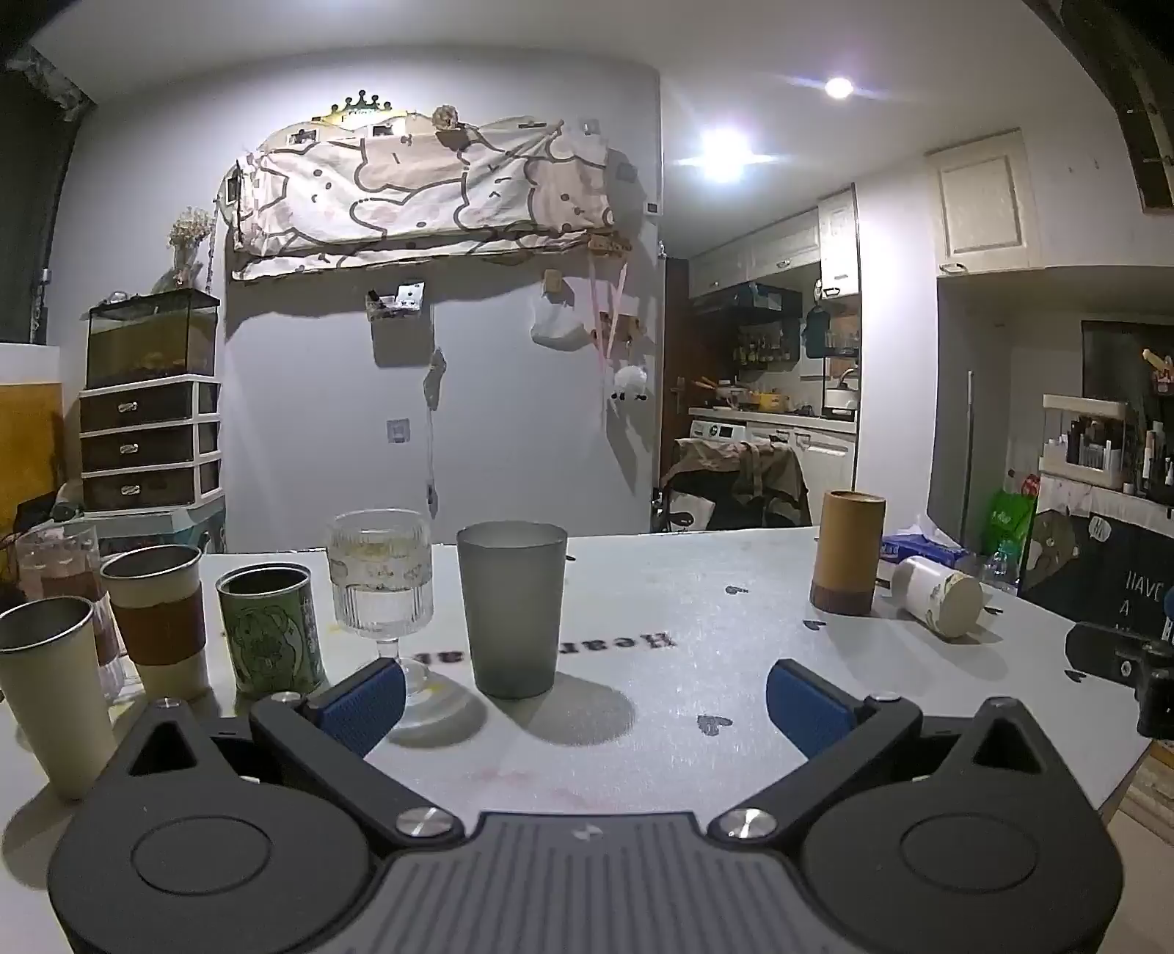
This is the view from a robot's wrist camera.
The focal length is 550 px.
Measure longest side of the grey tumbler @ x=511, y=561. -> 12.6 centimeters end to end.
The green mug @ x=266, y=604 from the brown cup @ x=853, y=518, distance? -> About 51.1 centimeters.
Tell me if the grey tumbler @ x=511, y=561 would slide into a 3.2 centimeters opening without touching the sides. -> No.
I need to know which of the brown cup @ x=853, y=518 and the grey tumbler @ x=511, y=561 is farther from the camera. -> The brown cup is further.
